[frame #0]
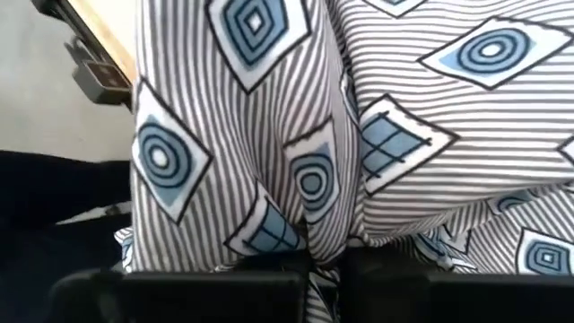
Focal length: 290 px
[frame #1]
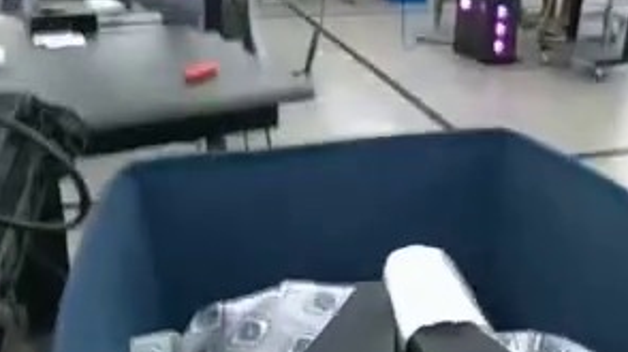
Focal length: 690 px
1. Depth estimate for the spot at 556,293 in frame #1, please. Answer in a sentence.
The spot at 556,293 in frame #1 lies at roughly 421 mm from the camera.
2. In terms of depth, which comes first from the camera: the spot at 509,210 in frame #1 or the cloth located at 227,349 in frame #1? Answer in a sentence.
Looking at the spot at 509,210 in frame #1 and the cloth located at 227,349 in frame #1, what sits nearer the lens is the cloth located at 227,349 in frame #1.
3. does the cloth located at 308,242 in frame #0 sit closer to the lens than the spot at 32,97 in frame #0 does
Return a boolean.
True
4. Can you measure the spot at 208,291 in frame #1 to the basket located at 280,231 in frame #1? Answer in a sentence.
The straight-line distance between the spot at 208,291 in frame #1 and the basket located at 280,231 in frame #1 is 60 mm.
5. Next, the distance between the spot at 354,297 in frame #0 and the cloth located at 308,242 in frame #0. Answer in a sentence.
The vector from the spot at 354,297 in frame #0 to the cloth located at 308,242 in frame #0 has a length of 16 mm.
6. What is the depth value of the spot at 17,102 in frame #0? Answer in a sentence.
The picture puts the spot at 17,102 in frame #0 at a depth of 1405 mm.
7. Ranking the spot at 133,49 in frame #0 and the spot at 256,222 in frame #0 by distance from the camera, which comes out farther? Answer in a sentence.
Of the spot at 133,49 in frame #0 and the spot at 256,222 in frame #0, the one sitting further away is the spot at 133,49 in frame #0.
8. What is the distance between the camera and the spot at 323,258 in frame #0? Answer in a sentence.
The spot at 323,258 in frame #0 is at a depth of 79 mm.
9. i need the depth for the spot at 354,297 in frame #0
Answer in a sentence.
The range from the camera to the spot at 354,297 in frame #0 is 65 mm.
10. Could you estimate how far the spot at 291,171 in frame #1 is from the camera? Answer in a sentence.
Looking through the camera, the spot at 291,171 in frame #1 is about 437 mm away.
